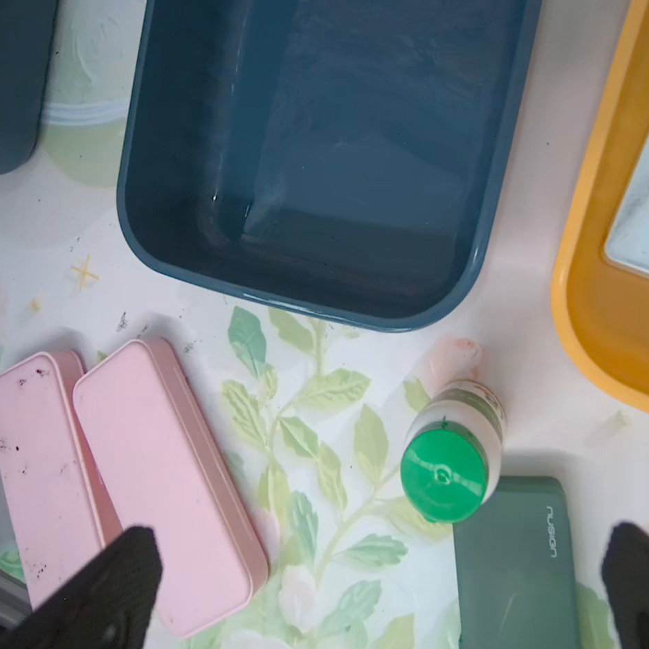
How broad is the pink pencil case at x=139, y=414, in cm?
around 9.4 centimetres

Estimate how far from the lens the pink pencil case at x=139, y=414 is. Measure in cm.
around 35.6 centimetres

